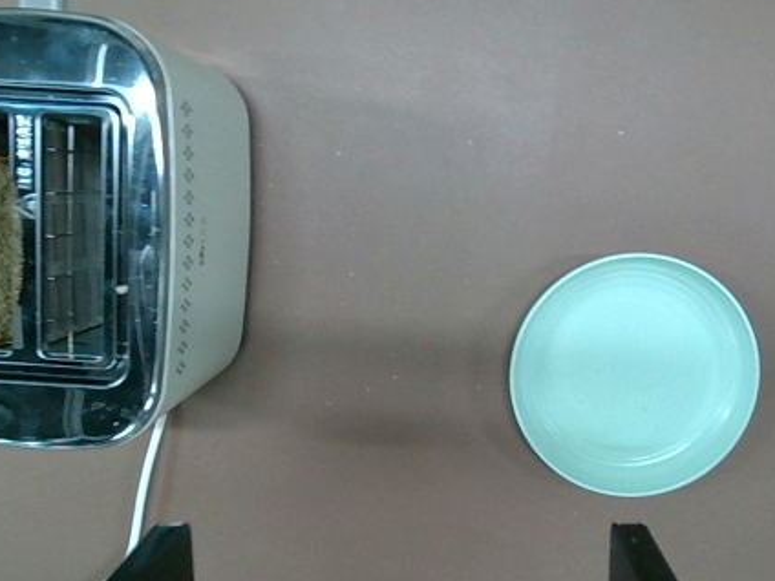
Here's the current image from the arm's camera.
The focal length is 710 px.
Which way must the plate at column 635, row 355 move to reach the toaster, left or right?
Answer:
left
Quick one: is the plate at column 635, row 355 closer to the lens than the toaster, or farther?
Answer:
farther
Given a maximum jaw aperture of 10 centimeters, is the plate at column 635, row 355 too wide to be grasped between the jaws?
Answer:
yes
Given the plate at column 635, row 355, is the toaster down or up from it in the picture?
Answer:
up
